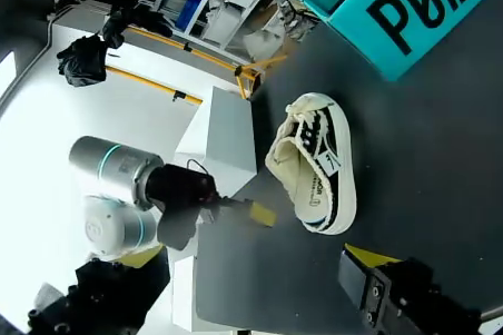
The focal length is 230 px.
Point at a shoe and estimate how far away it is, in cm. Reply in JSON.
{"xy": [315, 165], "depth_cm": 30.4}
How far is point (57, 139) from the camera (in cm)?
127.9
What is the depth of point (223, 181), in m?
0.609
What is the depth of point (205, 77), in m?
2.277
